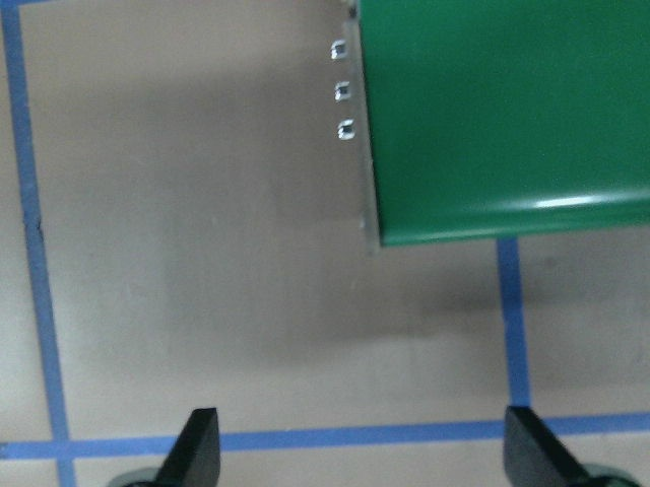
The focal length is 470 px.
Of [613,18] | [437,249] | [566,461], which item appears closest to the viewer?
[566,461]

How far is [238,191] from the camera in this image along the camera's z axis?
23.7 centimetres

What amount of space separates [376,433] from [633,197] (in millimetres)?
159

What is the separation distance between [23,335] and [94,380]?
46mm

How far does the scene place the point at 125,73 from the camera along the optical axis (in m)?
0.238

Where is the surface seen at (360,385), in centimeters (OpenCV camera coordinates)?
(1.6, 7.2, 23.8)

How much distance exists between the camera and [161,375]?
0.804 feet

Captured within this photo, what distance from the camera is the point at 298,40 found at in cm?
23.1

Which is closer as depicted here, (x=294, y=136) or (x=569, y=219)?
(x=569, y=219)

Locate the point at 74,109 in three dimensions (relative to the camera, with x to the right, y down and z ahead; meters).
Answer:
(-0.131, -0.069, 0.241)

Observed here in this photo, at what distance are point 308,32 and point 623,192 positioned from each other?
6.19 inches

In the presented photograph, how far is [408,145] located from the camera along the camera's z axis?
0.161m

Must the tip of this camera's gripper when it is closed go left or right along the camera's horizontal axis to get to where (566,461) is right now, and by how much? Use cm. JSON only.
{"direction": "right", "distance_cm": 4.5}

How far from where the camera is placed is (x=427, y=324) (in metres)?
0.233

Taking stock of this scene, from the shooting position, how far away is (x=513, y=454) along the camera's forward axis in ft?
0.457

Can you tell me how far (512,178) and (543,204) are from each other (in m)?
0.014

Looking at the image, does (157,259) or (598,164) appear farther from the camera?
(157,259)

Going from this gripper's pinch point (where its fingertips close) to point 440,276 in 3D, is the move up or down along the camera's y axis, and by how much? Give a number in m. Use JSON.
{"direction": "up", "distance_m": 0.042}

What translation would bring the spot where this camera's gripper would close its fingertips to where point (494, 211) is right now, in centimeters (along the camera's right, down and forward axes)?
(4.5, -6.9, 0.2)

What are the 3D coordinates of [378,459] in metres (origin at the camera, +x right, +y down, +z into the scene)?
(0.025, 0.110, 0.239)

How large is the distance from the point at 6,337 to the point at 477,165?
253mm

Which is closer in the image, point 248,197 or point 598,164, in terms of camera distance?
point 598,164

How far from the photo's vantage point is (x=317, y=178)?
234 mm

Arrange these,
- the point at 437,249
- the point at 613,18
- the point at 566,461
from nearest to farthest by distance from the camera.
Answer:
the point at 566,461 → the point at 613,18 → the point at 437,249

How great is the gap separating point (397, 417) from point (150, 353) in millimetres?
131

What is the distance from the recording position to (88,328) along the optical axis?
24.7 cm

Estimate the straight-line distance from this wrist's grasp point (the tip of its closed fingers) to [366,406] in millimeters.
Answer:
82
